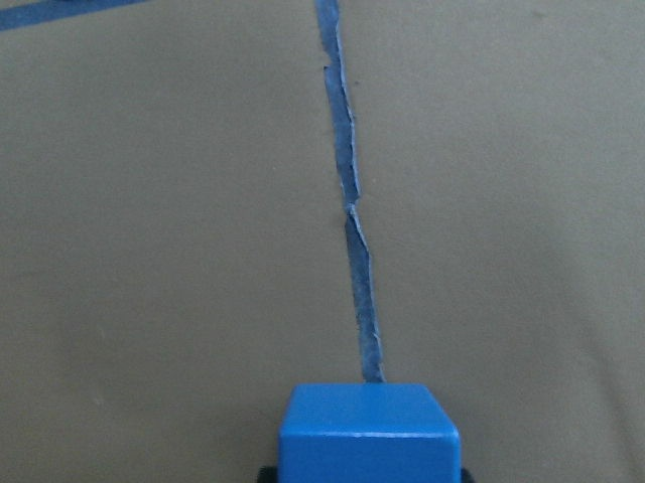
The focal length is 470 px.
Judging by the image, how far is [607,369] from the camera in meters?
0.170

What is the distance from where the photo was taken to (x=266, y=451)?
18.3 centimetres

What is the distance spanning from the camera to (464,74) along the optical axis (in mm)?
182

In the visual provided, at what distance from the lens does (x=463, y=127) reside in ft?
0.593

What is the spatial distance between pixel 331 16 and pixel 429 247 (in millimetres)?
101

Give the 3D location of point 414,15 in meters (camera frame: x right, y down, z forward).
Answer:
(0.036, -0.089, 0.185)

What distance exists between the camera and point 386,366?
17.9 cm

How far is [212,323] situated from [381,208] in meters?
0.082

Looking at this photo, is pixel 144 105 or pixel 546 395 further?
pixel 144 105

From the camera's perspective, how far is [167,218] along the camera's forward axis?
0.194m

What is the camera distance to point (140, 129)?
7.76 inches

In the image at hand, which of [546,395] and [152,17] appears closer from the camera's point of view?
[546,395]

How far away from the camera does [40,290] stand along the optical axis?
19.9cm

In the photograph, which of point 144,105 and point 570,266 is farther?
point 144,105

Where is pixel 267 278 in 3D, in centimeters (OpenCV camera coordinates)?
(-2.3, 1.5, 18.7)

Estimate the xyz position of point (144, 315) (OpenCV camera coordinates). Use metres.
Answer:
(-0.074, 0.031, 0.193)

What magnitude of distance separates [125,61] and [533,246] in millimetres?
183

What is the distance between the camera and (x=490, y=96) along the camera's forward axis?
0.590ft

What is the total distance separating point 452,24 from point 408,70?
25 mm

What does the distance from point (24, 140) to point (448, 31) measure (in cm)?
18.5

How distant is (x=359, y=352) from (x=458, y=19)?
136mm
